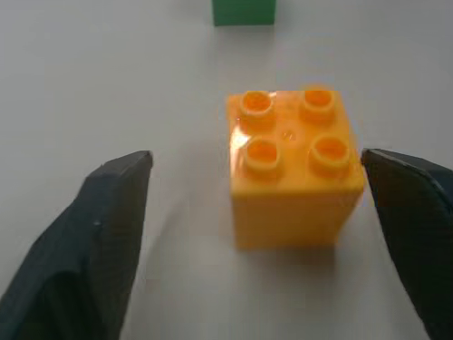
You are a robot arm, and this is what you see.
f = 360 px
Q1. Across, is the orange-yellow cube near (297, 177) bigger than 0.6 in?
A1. Yes

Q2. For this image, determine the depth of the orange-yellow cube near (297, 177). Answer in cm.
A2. 8

